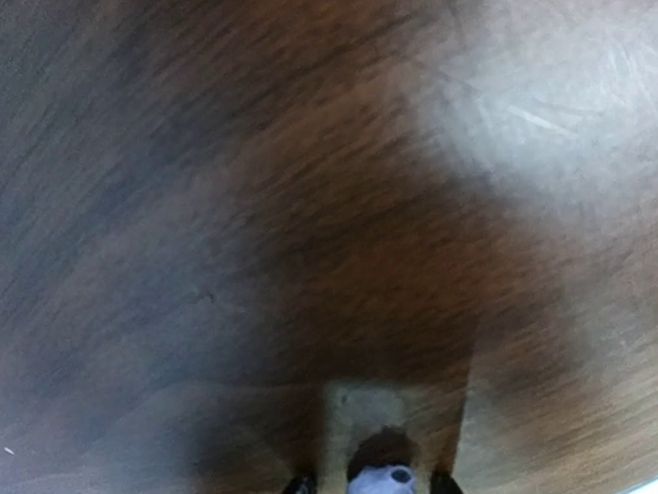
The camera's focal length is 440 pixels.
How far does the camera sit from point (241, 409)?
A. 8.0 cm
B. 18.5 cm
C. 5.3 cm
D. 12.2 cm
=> A
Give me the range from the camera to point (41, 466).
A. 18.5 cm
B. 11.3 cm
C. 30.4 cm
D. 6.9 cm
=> B
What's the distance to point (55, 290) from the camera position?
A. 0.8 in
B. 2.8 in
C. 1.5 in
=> B
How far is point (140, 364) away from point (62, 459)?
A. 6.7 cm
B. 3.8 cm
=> A
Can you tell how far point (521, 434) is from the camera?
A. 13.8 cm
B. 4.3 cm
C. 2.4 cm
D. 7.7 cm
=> D
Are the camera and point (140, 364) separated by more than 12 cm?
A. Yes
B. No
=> B
